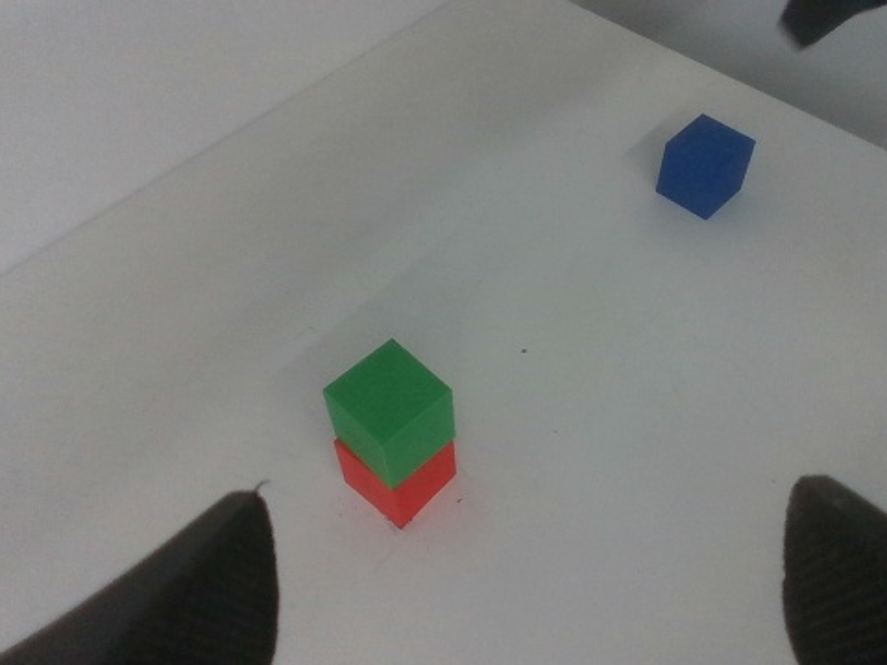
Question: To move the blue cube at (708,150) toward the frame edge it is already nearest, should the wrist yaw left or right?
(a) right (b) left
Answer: b

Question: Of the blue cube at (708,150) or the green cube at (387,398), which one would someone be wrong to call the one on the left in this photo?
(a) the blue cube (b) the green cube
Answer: a

